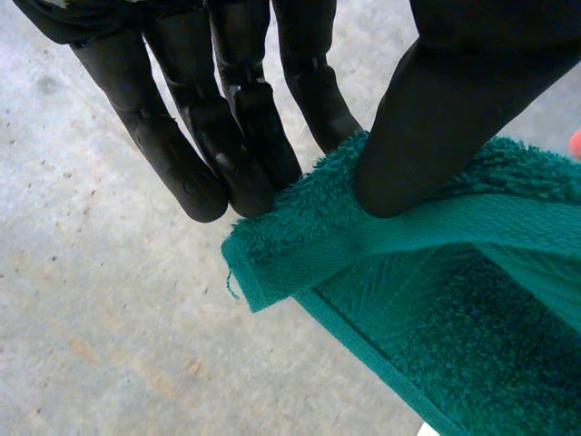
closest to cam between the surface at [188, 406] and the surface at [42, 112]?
surface at [188, 406]
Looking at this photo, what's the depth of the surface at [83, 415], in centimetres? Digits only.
60.2
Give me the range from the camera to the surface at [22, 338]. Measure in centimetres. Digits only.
62.2
